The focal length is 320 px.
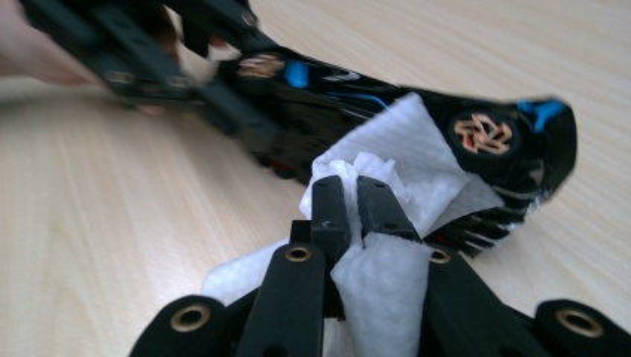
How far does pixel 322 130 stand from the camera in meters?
0.135

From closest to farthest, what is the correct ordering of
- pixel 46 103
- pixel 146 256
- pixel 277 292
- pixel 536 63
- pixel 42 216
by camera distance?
1. pixel 277 292
2. pixel 146 256
3. pixel 42 216
4. pixel 536 63
5. pixel 46 103

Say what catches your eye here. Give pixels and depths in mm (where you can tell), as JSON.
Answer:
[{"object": "car", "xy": [335, 89]}, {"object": "crumpled white wipe", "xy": [387, 286], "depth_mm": 61}]

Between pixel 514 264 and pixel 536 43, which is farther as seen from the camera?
pixel 536 43

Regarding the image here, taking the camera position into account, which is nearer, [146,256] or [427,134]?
[427,134]

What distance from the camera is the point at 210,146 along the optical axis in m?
0.204

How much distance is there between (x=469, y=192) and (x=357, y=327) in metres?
0.054

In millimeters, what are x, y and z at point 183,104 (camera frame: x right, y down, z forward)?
(-59, -33, 145)

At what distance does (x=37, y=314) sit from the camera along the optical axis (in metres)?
0.146

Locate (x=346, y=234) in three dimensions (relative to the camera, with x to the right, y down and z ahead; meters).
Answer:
(0.007, 0.013, 0.074)

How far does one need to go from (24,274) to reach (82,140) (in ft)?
0.316

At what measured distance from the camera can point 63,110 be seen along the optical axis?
9.66 inches

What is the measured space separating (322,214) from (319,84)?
6.6cm

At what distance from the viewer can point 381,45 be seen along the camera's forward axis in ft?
0.834

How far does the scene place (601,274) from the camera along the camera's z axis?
0.132m

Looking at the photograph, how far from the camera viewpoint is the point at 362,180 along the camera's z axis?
0.096m

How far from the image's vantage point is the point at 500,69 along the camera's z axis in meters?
0.221
